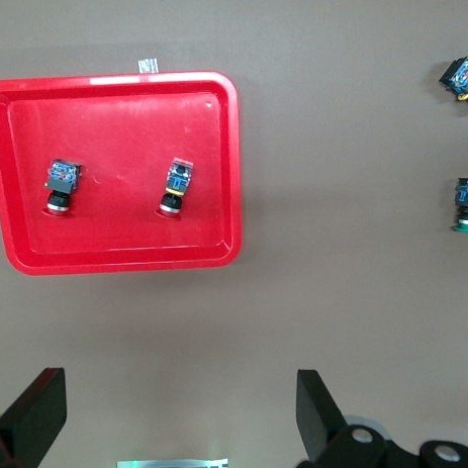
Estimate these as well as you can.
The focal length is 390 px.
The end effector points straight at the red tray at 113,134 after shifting 118 millimeters left and 159 millimeters up.
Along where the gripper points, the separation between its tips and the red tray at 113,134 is 385 millimeters.
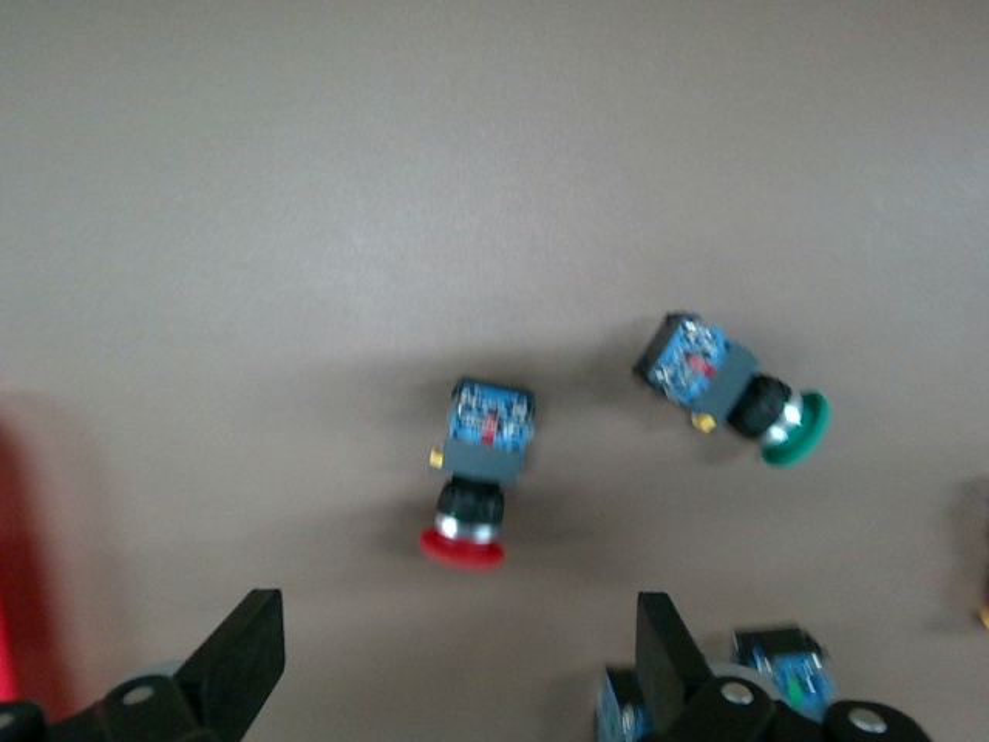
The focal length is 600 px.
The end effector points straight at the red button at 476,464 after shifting 1 millimeter right and 18 millimeters up.
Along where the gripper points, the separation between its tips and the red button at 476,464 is 89 millimeters.
